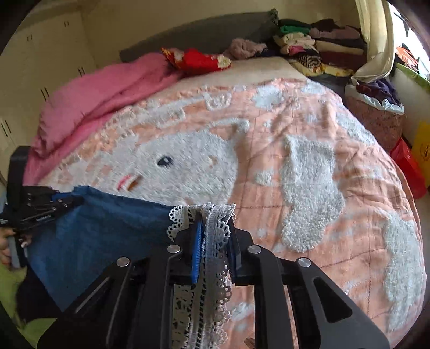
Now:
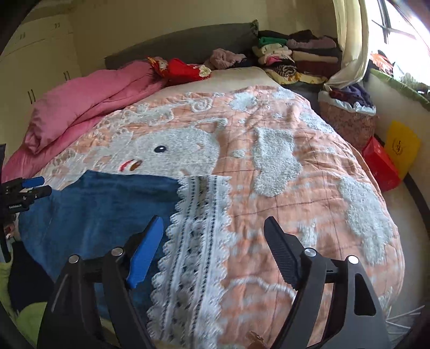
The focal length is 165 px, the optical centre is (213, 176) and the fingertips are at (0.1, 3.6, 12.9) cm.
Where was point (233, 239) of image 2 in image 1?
[242, 310]
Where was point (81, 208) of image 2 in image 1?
[75, 233]
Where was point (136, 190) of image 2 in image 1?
[123, 220]
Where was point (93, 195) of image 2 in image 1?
[86, 218]
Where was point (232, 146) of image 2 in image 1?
[255, 164]
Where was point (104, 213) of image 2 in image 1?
[94, 244]
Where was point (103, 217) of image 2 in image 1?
[93, 249]
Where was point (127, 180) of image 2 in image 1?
[117, 204]
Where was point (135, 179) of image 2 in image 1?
[125, 204]
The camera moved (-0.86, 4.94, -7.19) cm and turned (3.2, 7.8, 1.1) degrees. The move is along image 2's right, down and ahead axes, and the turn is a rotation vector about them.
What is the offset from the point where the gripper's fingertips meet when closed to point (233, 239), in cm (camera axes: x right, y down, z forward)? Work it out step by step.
Same point in image 1: (242, 310)
Lens distortion: too large to triangulate
Estimated depth: about 16.9 cm
Right of the camera: about 2.1 cm
Down from the camera: about 6.9 cm
Offset = (right, down, depth) - fingertips = (2.1, 6.9, 16.9) - (0.1, 3.6, 12.9) = (2.0, 3.3, 4.0) cm
Between the fingers? no
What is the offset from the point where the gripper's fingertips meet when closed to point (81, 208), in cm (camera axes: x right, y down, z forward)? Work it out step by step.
Same point in image 1: (75, 233)
Lens distortion: too large to triangulate
Estimated depth: about 21.8 cm
Right of the camera: about -23.4 cm
Down from the camera: about 5.8 cm
Offset = (right, down, depth) - fingertips = (-23.4, 5.8, 21.8) - (0.1, 3.6, 12.9) = (-23.5, 2.2, 8.9) cm
Between the fingers? no
